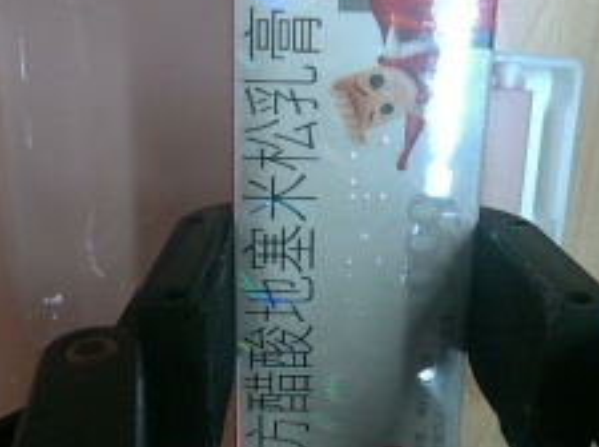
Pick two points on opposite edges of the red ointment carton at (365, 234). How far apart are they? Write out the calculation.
Physical size ≈ 3.7 cm
Opposite edges: (238, 234), (469, 234)
Size in pixels = 469 − 238 = 231 px
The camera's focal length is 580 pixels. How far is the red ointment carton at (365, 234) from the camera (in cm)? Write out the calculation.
Distance = focal length × physical size / size in pixels = 580 × 3.7 / 231 = 9.3 cm
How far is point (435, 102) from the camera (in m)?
0.088
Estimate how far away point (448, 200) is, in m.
0.091
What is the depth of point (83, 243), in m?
0.238
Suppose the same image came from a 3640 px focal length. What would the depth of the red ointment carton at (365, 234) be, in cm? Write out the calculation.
Distance = focal length × physical size / size in pixels = 3640 × 3.7 / 231 = 58.3 cm
